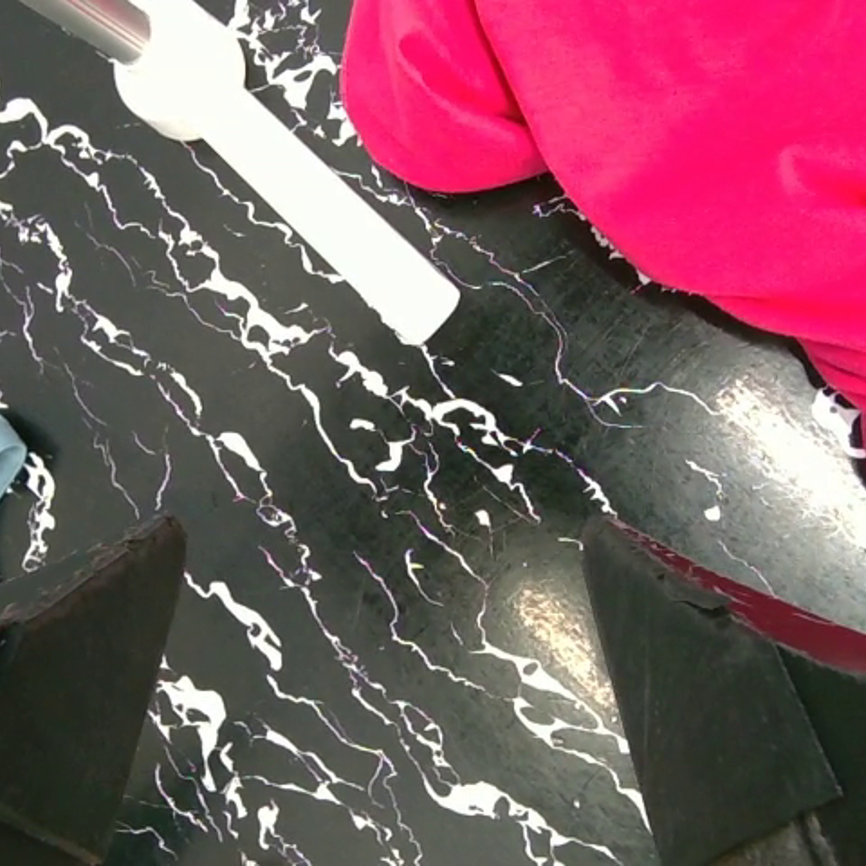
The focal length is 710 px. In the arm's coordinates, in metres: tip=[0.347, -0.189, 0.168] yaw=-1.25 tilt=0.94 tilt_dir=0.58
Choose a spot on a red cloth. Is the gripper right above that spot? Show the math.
Red cloth: pixel (769, 152)
Where the gripper would land: (507, 498)
Offset right in the picture ≈ 0.091 m
Offset up in the picture ≈ 0.113 m
Picture right, in the arm's axes = (cos(yaw), sin(yaw)) = (cos(-1.25), sin(-1.25)) = (0.315, -0.949)
Picture up, in the arm's axes = (-sin(yaw), cos(yaw)) = (0.949, 0.315)
Move = offset right × picture right + offset up × picture up = 0.091 × (0.315, -0.949) + 0.113 × (0.949, 0.315) = (0.136, -0.051) m
Goal = tip + move = (0.347, -0.189) + (0.136, -0.051) = (0.483, -0.240) m
Length of the move = √(0.136² + (-0.051)²) = 0.145 m
Lined up (within 0.02 m)? 0.145 ≥ 0.02, so no
